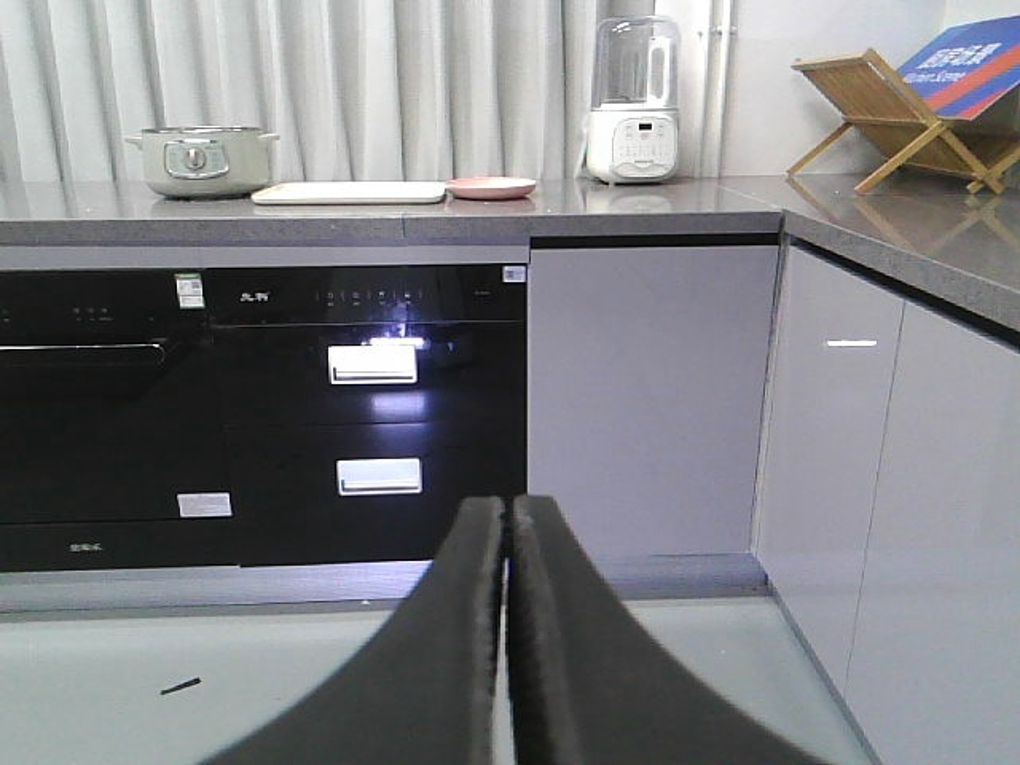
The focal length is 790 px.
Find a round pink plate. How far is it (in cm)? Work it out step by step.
Pixel: (491, 187)
Edge pixels: (447, 188), (534, 188)
Size in the image = 534 − 447 = 87 px
Actual size ≈ 18.2 cm
Depth = focal length × actual size ÷ size in the image = 790 × 18.2 ÷ 87 = 165.3 cm
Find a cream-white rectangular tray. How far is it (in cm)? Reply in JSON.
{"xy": [348, 193], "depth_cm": 166.8}
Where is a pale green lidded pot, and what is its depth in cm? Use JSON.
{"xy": [200, 160], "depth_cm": 160.3}
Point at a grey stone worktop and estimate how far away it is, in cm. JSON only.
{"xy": [638, 201], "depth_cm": 158.8}
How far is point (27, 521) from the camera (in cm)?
153.3
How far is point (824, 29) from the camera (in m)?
1.939
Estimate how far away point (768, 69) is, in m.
1.966
